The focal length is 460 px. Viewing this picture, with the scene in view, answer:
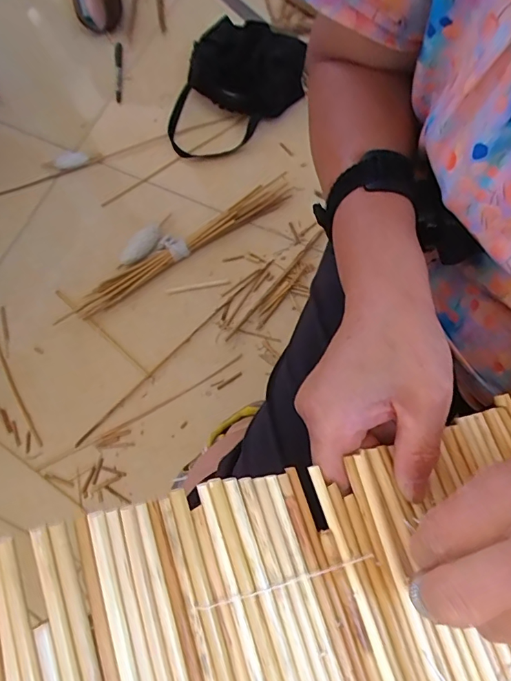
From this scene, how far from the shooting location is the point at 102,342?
0.74 m

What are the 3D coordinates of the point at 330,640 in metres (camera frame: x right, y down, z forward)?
(0.034, 0.136, 0.207)

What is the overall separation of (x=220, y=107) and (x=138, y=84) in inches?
9.36

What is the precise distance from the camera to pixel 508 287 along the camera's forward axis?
28.5 centimetres

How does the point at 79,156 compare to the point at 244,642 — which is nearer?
the point at 244,642

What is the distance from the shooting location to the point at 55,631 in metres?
0.19

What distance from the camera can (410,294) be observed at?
9.24 inches

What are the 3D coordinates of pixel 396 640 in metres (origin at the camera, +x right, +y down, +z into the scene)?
(0.065, 0.138, 0.211)

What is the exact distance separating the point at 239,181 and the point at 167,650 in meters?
0.79

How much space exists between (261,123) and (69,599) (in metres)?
0.83

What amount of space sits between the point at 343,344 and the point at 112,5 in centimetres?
121.6

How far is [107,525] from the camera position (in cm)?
20.1

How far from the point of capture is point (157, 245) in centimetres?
78.9

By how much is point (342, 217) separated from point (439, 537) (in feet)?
0.60

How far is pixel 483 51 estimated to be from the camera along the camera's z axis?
0.685ft

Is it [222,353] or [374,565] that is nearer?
[374,565]

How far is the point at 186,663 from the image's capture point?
19.6 centimetres

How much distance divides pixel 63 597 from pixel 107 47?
1.60m

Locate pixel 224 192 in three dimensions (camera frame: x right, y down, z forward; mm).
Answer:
(-57, -277, 854)

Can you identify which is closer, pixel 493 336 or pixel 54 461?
pixel 493 336

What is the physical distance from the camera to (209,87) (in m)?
0.89

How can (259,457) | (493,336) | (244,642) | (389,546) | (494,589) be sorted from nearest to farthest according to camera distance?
(494,589), (244,642), (389,546), (259,457), (493,336)

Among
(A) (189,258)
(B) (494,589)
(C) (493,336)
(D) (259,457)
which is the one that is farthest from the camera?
(A) (189,258)
